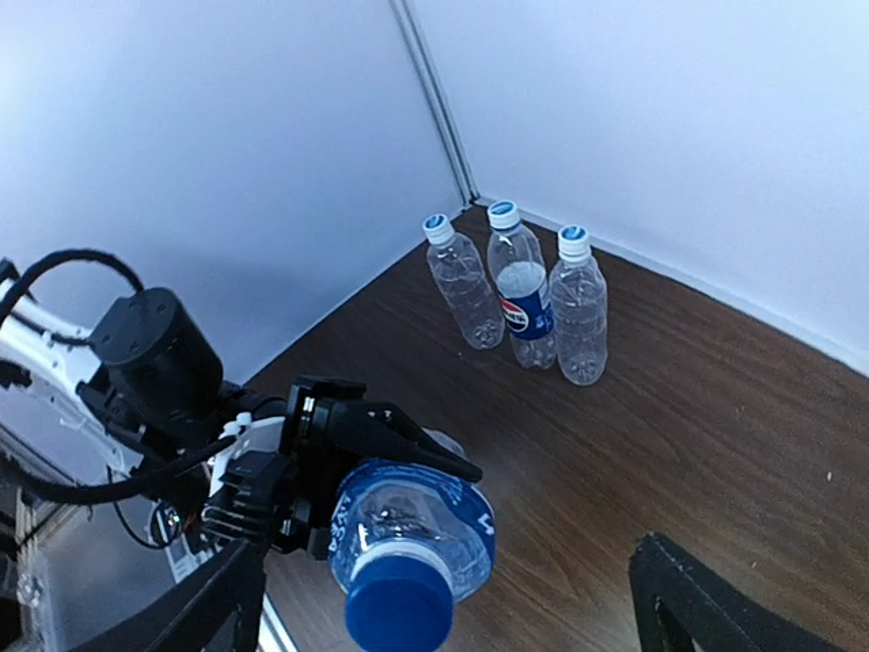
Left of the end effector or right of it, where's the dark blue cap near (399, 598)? Left.
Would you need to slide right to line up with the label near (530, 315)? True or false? True.
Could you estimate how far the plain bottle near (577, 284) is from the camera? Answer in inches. ~17.5 inches.
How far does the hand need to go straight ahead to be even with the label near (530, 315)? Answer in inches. ~16.4 inches.
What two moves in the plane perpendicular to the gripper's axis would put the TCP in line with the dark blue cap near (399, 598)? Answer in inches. 0.5 inches left, 0.9 inches down.
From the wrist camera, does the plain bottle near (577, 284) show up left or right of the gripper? Right.
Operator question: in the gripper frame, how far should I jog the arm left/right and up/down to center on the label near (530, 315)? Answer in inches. 3.9 inches right, 4.5 inches down.
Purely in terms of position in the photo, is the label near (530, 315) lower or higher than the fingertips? Higher.
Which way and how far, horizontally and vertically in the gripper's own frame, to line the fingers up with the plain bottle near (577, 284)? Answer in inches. 5.2 inches right, 2.2 inches down.
